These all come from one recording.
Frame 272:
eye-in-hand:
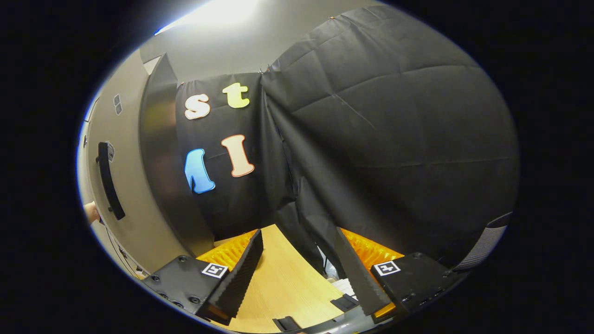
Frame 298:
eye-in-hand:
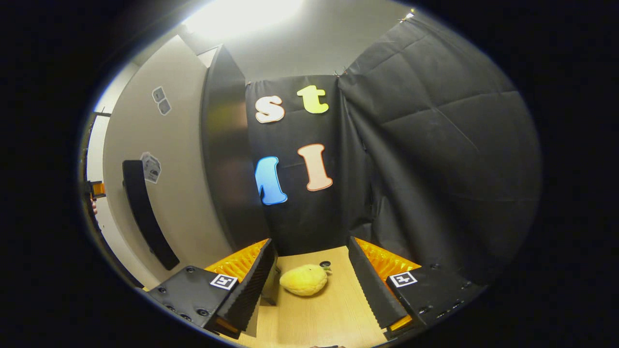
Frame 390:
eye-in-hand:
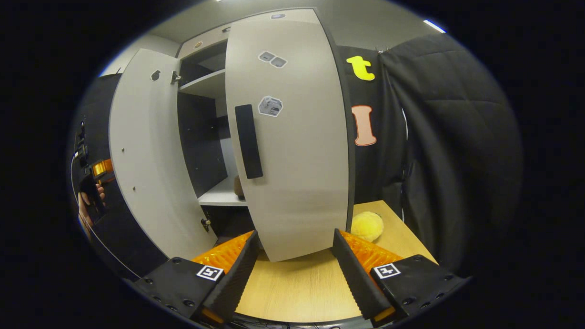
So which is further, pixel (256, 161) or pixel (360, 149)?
pixel (360, 149)

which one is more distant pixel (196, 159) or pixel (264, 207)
pixel (196, 159)

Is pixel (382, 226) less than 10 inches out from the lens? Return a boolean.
false

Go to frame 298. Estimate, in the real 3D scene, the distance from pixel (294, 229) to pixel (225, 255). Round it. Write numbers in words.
twenty-five inches

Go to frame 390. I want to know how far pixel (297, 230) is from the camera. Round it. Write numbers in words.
fourteen inches

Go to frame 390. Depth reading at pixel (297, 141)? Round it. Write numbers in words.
twelve inches

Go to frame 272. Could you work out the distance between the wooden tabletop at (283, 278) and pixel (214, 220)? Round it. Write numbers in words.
twenty-five inches

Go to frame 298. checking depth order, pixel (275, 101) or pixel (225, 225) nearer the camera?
pixel (225, 225)

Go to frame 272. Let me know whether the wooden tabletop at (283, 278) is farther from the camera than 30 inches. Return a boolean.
false

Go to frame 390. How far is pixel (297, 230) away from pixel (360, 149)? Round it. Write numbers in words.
thirty-one inches

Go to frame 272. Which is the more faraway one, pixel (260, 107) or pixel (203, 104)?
pixel (260, 107)

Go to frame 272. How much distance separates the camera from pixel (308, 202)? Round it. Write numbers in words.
thirty-six inches

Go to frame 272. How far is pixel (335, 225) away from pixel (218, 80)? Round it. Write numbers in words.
fifty-seven inches

